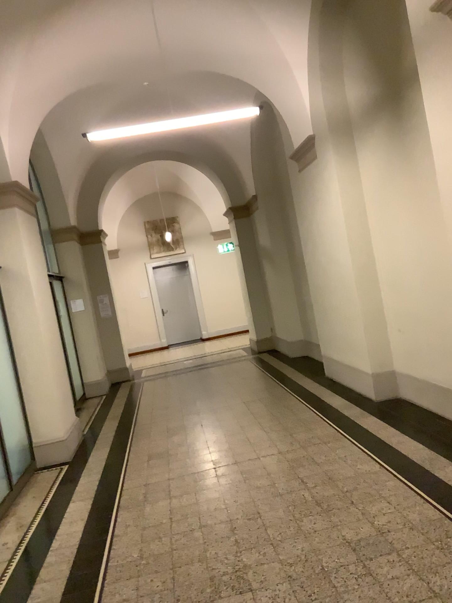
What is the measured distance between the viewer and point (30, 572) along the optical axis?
313 cm

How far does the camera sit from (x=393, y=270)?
15.9ft

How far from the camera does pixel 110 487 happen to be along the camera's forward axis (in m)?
4.25

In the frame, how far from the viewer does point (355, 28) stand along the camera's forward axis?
14.9 ft

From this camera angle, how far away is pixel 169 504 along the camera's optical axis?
372 cm

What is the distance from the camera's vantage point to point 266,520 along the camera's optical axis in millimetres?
3229

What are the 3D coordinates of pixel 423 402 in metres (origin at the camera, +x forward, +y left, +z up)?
(4.82, -1.91, -1.03)

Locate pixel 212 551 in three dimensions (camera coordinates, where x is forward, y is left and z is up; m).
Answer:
(2.98, 0.08, -1.52)

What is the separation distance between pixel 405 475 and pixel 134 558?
6.19ft

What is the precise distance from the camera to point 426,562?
2.53m

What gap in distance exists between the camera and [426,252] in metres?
4.34

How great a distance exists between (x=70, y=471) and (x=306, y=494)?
99.6 inches

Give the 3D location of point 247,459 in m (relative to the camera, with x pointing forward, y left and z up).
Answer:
(4.34, -0.19, -1.42)

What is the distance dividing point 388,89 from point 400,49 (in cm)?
38

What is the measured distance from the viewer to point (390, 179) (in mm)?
4602

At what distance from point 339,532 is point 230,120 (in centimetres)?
327
